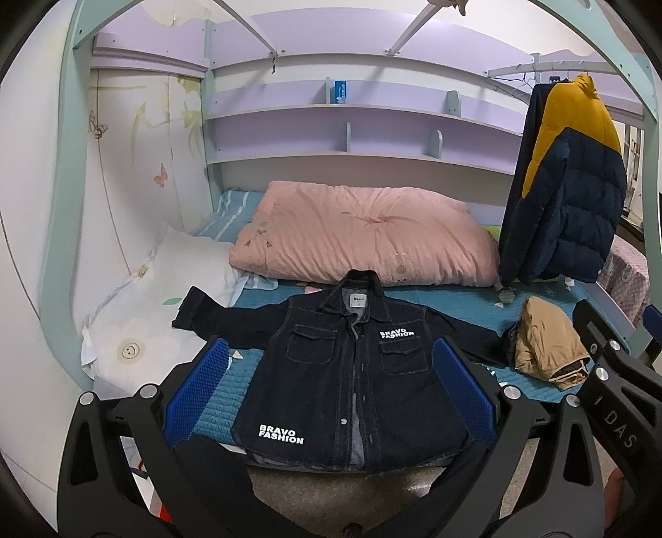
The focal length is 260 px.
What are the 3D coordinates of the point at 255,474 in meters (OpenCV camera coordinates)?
(-0.273, 0.729, 0.664)

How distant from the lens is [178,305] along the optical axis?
2.196 ft

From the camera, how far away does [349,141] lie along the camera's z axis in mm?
1159

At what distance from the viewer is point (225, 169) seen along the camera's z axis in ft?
4.328

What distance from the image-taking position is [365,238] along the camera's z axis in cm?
85.7

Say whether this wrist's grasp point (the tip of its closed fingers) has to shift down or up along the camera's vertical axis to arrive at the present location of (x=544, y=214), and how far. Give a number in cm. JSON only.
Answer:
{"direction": "up", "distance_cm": 21.4}

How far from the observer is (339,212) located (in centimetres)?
93.9

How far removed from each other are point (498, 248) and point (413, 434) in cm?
74.6

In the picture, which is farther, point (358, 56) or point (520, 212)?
point (358, 56)

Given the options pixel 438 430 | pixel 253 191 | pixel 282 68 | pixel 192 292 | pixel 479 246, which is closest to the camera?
pixel 438 430

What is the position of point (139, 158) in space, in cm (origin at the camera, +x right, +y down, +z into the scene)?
(-74.1, -43.0, 70.1)

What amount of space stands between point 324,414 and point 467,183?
1.387m

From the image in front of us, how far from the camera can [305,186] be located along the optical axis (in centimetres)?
108.3

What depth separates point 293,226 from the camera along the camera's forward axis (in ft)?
2.924

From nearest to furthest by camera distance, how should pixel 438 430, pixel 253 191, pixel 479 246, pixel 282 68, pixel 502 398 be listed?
pixel 502 398 < pixel 438 430 < pixel 479 246 < pixel 282 68 < pixel 253 191

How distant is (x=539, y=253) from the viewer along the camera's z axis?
64.7cm

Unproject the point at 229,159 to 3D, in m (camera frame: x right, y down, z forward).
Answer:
(-0.564, -0.614, 1.233)

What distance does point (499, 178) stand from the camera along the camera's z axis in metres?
1.229

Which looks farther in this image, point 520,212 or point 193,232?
point 193,232

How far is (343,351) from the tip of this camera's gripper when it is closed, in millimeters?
552

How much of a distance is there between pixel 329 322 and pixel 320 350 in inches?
4.52

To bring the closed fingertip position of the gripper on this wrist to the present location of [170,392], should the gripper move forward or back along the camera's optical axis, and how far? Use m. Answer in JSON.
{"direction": "back", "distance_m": 0.058}

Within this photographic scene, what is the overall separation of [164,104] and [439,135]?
4.437ft

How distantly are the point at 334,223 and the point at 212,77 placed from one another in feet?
3.754

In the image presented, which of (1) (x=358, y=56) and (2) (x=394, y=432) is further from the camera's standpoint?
(1) (x=358, y=56)

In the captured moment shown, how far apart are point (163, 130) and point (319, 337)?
105.8 centimetres

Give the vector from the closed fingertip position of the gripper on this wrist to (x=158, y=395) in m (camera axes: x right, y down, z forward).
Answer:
(-0.062, 0.010, -0.063)
